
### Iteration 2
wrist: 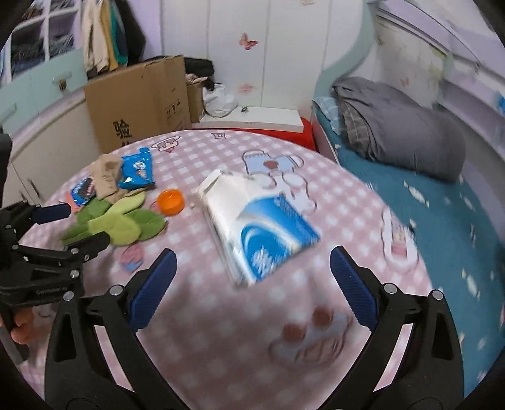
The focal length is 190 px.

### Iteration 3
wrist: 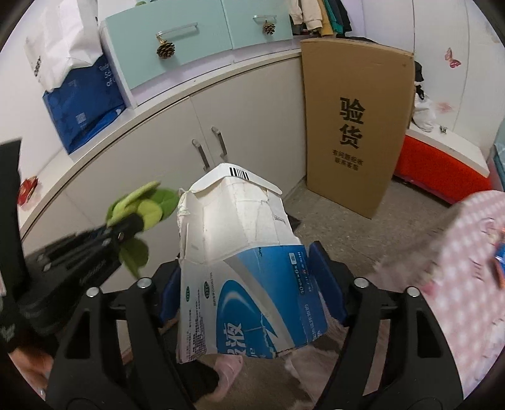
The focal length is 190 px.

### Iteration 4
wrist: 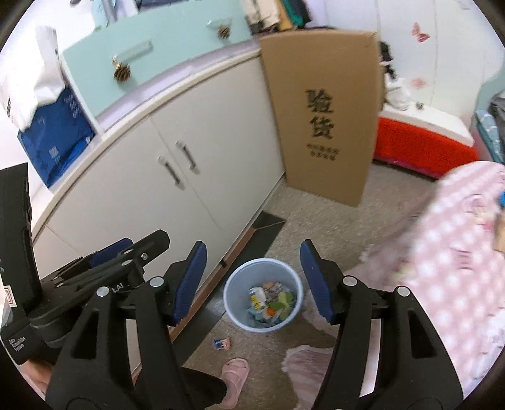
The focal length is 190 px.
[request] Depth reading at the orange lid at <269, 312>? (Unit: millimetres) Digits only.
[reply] 636
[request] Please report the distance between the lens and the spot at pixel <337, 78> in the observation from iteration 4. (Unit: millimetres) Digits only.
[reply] 534
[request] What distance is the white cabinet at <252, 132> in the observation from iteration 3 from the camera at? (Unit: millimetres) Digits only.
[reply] 637
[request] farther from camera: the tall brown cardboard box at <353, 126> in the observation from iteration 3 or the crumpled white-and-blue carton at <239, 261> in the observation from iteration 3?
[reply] tall brown cardboard box
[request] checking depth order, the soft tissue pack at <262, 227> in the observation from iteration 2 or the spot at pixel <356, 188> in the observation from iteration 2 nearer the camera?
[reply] soft tissue pack at <262, 227> in the observation from iteration 2
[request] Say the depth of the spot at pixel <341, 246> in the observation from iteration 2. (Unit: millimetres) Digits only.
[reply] 102
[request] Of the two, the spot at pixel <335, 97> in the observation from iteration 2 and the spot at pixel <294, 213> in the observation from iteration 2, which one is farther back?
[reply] spot at pixel <335, 97> in the observation from iteration 2
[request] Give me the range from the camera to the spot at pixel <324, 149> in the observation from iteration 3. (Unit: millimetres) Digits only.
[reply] 854
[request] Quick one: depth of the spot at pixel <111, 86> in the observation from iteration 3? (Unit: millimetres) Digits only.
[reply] 377
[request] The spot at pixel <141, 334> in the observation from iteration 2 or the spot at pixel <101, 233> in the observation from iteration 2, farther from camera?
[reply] spot at pixel <101, 233> in the observation from iteration 2
